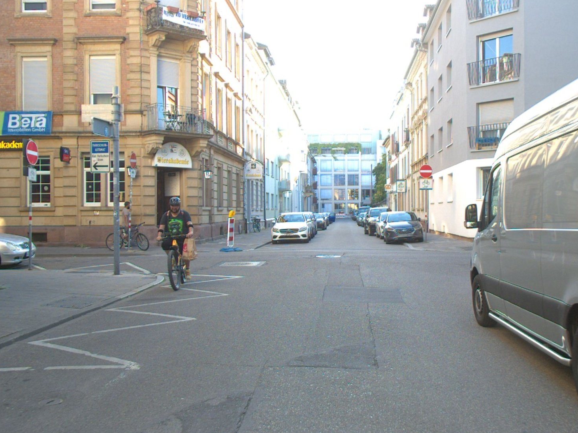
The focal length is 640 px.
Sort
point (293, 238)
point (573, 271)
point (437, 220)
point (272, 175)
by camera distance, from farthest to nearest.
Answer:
point (272, 175) > point (437, 220) > point (293, 238) > point (573, 271)

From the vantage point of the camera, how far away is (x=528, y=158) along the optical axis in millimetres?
6318

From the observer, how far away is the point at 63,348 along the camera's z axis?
740 centimetres

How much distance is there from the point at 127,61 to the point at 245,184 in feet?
52.7

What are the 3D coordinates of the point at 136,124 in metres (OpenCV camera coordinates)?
(-6.21, -3.59, 26.42)

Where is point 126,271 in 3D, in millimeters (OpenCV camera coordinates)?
(-4139, 1334, 16594)

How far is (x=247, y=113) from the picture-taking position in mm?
41886

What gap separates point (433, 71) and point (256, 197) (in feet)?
55.3

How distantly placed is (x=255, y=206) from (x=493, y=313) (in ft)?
126

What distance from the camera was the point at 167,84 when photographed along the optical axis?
2747cm

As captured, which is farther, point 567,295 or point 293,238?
point 293,238

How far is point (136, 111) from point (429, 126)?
1991 centimetres

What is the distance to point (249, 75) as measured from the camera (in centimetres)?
4321

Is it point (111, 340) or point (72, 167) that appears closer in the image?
point (111, 340)

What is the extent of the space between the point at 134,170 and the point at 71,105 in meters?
4.48

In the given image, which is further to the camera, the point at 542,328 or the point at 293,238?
the point at 293,238

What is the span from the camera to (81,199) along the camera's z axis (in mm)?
26723

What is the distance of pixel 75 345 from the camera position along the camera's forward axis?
7604mm

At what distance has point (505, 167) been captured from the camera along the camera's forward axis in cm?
724

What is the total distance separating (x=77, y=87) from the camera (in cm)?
2660

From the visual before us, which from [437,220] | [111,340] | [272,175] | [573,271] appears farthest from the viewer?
[272,175]

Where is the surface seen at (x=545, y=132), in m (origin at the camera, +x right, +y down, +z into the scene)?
(2.39, -0.75, 5.80)

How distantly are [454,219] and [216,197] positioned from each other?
1181 cm
